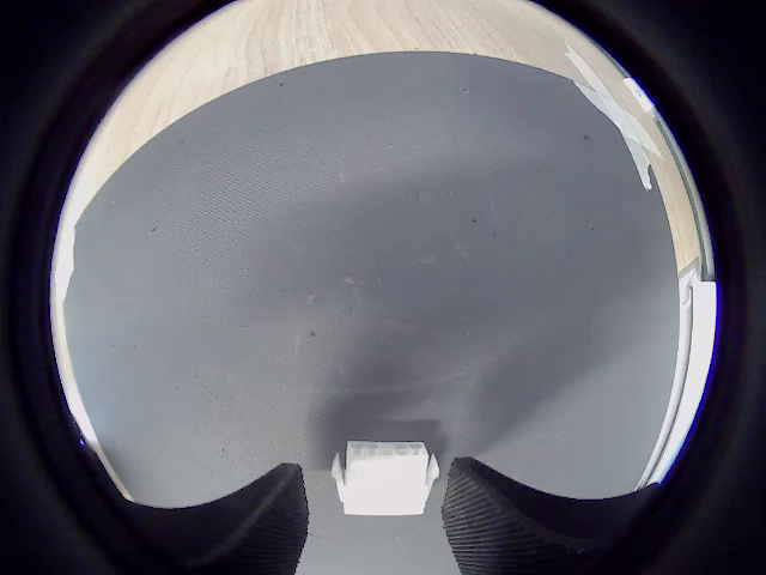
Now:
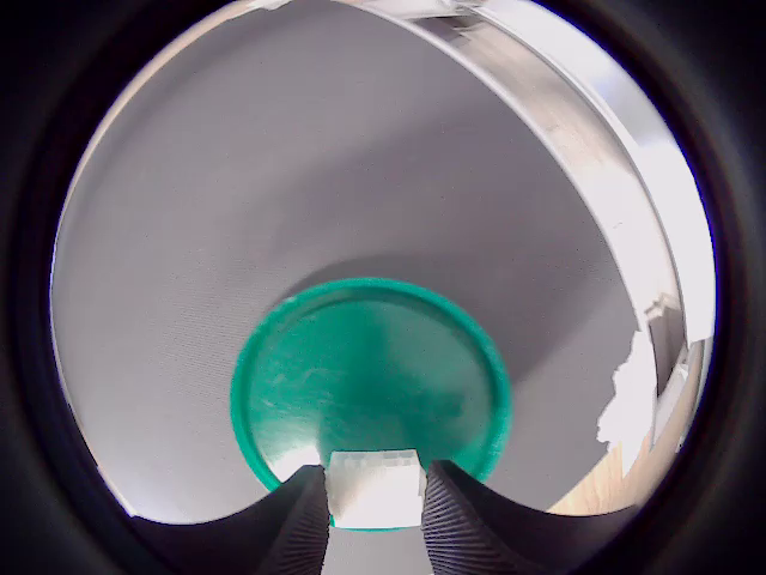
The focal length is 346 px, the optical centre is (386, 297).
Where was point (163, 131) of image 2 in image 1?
[543, 431]
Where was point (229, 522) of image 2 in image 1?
on the gripper
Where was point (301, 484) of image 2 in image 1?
on the gripper
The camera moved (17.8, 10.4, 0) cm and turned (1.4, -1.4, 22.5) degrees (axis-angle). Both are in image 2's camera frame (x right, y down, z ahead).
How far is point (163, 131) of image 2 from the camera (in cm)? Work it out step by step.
Match in image 1: (543, 431)
Lens distortion: too large to triangulate
Depth by eye ≈ 9.4 cm
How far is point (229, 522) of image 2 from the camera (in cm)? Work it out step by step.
Match in image 1: it moves with the camera, so can't triangulate
Depth by eye ≈ 3.6 cm
